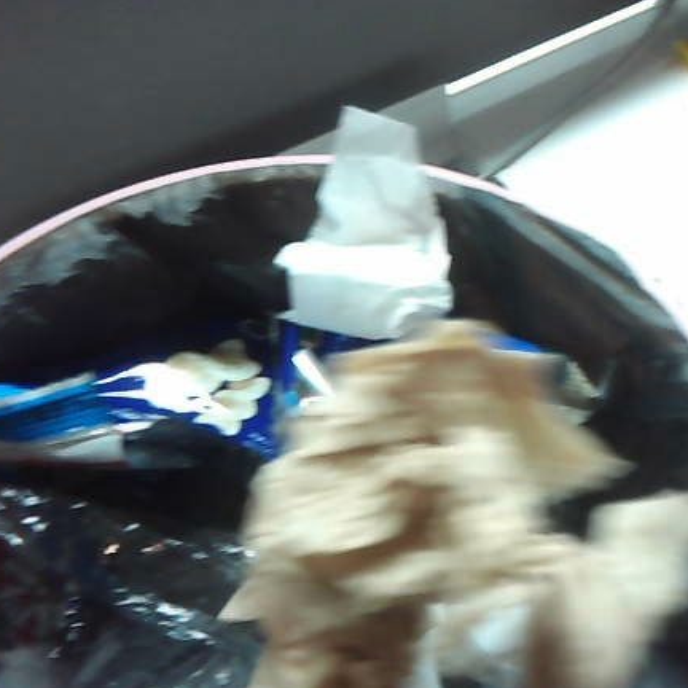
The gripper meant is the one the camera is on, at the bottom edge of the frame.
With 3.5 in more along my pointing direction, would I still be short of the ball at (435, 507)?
no
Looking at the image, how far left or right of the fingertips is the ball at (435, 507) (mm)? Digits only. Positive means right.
15
